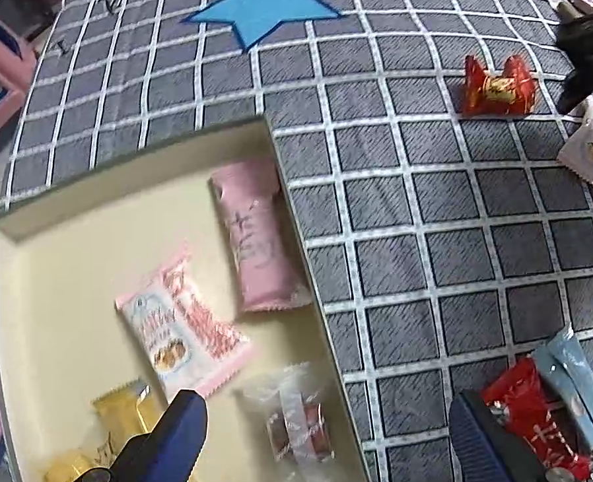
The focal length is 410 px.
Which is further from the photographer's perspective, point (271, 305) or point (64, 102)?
point (64, 102)

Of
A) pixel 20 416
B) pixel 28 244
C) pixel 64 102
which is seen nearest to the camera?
pixel 20 416

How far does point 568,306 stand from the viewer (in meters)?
0.20

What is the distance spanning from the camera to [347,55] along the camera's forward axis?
0.888ft

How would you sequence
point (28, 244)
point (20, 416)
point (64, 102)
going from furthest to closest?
1. point (64, 102)
2. point (28, 244)
3. point (20, 416)

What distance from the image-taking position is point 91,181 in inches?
9.10

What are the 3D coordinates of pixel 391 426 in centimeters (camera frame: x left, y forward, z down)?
(-4.9, 19.4, 9.7)

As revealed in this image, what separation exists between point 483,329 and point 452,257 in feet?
0.15

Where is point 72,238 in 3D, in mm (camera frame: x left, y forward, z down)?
(151, 244, -6)

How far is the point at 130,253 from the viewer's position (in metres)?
0.24

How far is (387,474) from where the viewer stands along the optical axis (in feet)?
0.61

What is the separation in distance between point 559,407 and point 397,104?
21.5 cm

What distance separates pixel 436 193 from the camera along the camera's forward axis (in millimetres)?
232

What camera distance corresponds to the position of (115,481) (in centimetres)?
6.8

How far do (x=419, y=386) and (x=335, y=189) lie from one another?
0.12m

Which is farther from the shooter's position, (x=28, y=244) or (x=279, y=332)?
(x=28, y=244)

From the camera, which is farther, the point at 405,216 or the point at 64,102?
the point at 64,102

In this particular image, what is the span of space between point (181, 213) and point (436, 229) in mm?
152

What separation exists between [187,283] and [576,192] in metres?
0.25

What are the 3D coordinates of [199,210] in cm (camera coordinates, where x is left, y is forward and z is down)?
(5.8, 24.0, -1.9)

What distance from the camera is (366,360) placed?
207mm

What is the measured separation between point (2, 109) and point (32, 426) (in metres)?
1.05

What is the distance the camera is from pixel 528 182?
23.0cm
